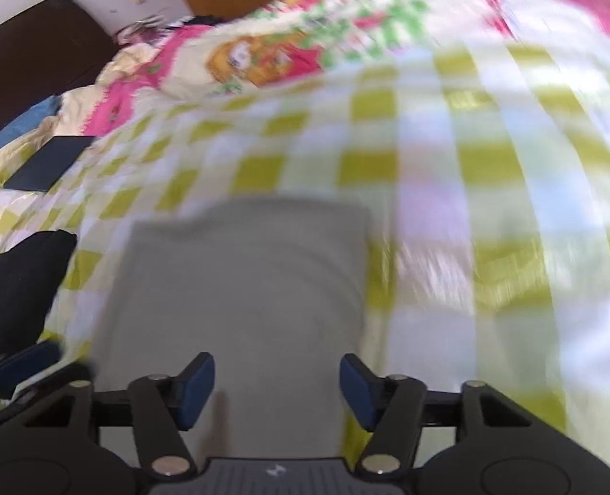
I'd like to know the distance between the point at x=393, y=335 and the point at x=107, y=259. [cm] 31.8
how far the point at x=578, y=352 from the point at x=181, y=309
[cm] 24.7
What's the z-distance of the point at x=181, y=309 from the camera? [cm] 22.0
